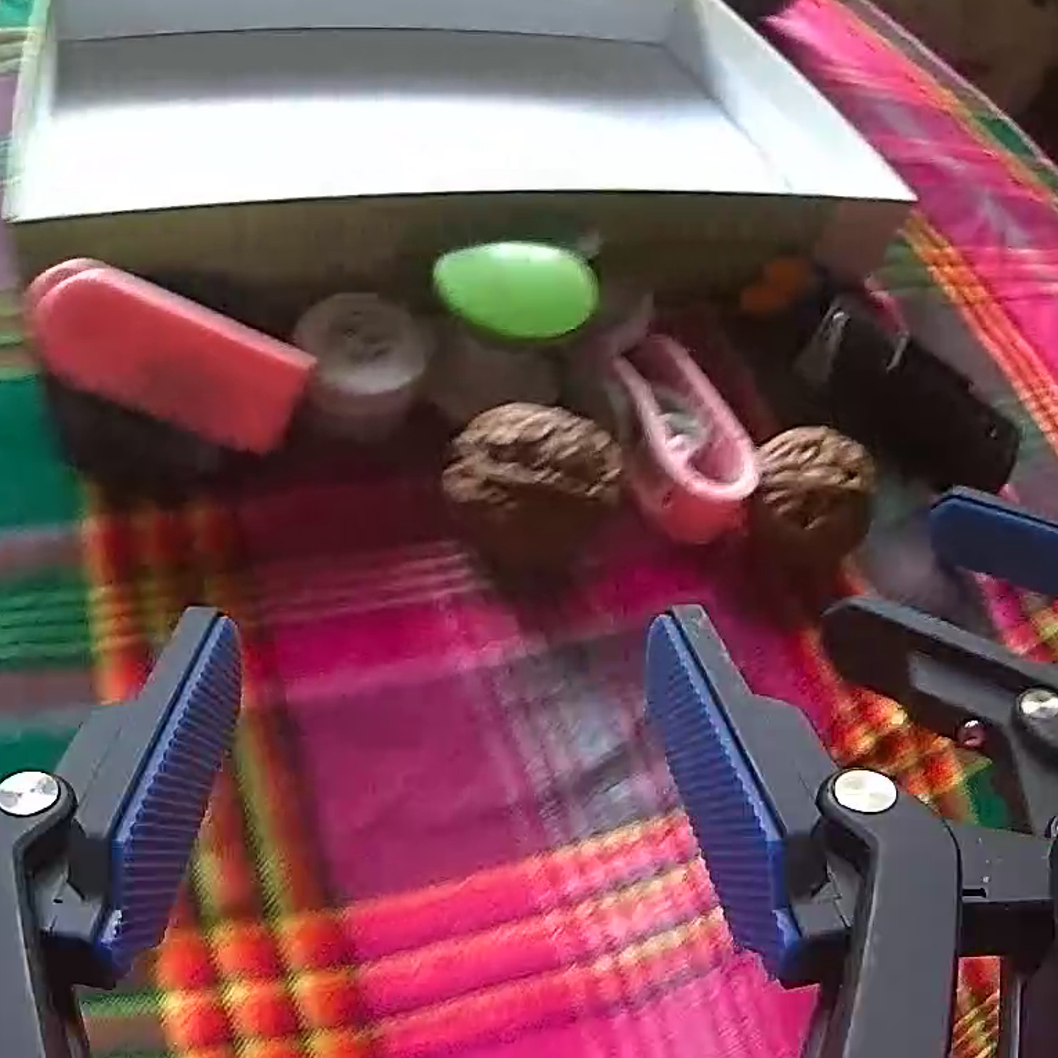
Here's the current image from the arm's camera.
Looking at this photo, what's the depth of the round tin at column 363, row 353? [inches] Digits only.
6.5
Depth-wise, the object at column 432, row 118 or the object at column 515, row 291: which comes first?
object at column 515, row 291
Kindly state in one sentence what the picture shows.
The picture shows gripper jaws facing an assortment of small objects in front of an open box on a colourful checked cloth.
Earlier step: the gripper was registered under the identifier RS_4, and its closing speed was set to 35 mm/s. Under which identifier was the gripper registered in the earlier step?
Identifier RS_4
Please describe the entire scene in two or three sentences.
An open, shallow box with a white interior rests on a brightly coloured checked cloth. In front of it lies a row of small objects, including a bright green egg-shaped item, two brown walnut-like objects, two pink items, a round translucent object and a black item. Dark gripper jaws with blue ridged pads extend into the foreground.
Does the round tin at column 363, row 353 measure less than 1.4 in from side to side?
Yes
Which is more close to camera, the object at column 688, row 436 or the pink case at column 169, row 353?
pink case
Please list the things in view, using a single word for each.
Box, cloth, gripper, egg, walnuts
